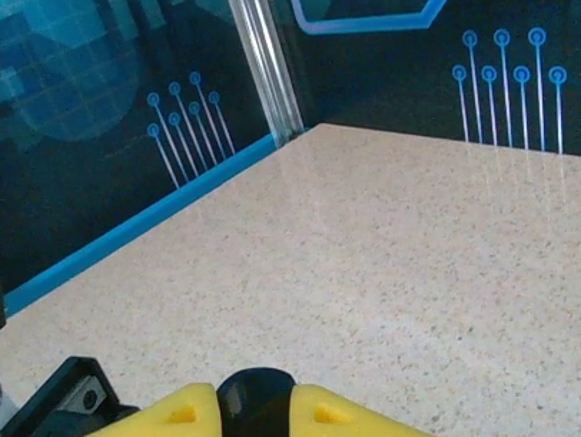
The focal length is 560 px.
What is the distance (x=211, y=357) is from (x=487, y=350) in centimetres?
21.9

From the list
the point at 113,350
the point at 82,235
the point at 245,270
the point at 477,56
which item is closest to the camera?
the point at 113,350

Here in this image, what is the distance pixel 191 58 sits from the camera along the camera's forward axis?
0.802 meters

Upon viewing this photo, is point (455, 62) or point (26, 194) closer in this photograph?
point (455, 62)

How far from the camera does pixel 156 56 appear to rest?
767mm

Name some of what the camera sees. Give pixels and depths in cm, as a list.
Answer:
- black earbud [255, 401]: 8.8 cm

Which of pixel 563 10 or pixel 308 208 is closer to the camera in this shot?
pixel 563 10

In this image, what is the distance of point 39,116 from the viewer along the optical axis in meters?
0.680

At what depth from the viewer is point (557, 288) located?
0.441 metres

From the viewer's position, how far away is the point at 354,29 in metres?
0.736

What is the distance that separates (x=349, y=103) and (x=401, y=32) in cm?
15.1

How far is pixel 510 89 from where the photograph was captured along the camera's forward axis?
616 mm

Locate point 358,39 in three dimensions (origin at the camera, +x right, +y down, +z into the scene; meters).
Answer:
(0.088, -0.235, 0.739)

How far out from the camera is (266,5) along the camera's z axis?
82.2 cm

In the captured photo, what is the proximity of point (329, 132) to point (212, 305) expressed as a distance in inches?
15.30

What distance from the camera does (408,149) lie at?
0.714 m

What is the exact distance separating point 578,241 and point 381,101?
1.160 feet

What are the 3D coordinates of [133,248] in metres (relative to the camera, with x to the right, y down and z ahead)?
(-0.196, 0.037, 0.688)
